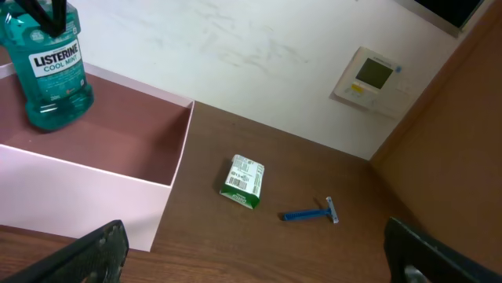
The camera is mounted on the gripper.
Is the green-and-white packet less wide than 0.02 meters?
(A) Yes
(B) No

(B) No

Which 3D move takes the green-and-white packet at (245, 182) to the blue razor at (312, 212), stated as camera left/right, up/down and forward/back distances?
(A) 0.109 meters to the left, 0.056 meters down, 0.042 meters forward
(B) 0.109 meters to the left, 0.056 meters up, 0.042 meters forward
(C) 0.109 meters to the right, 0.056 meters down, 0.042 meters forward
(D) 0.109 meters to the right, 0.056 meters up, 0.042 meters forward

(C) 0.109 meters to the right, 0.056 meters down, 0.042 meters forward

